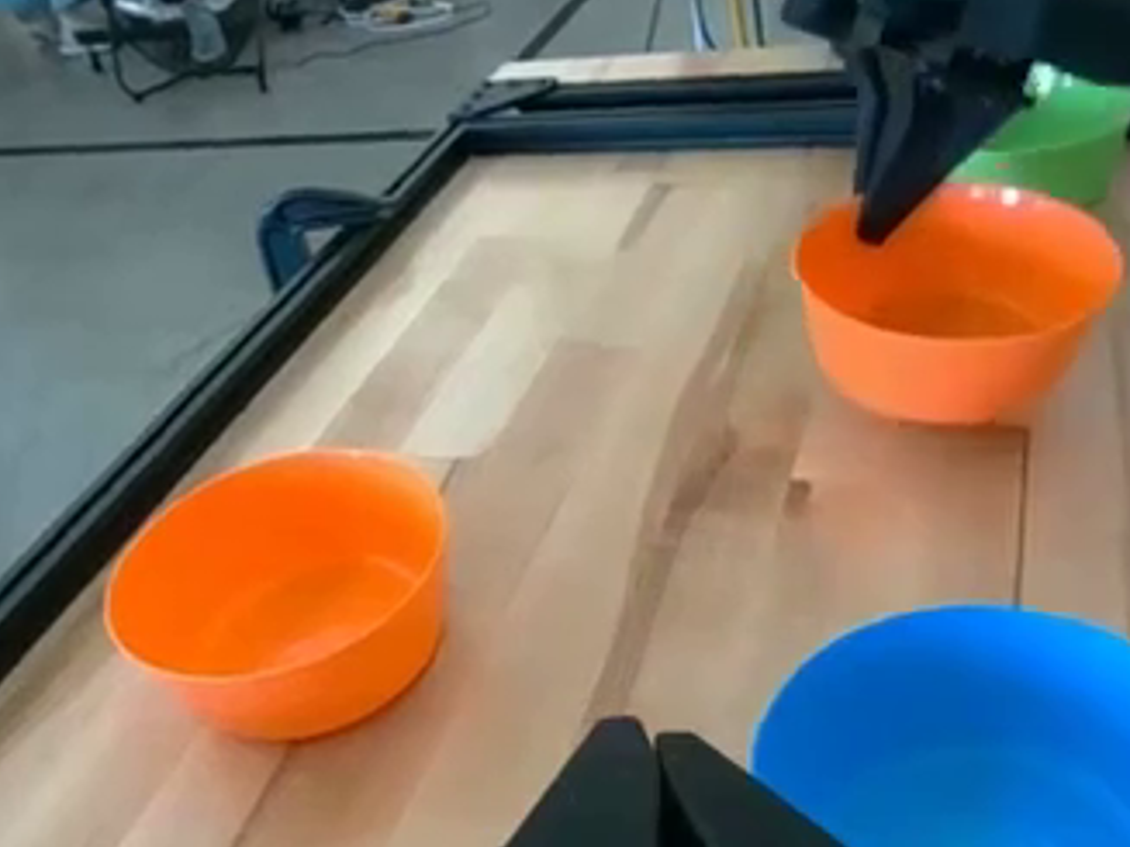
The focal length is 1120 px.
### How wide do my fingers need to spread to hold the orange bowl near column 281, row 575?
Something like 11.6 cm.

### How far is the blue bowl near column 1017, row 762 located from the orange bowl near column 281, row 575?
Estimated: 27.4 cm.

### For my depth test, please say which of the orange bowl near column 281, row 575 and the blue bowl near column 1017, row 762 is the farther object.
The orange bowl, by depth.

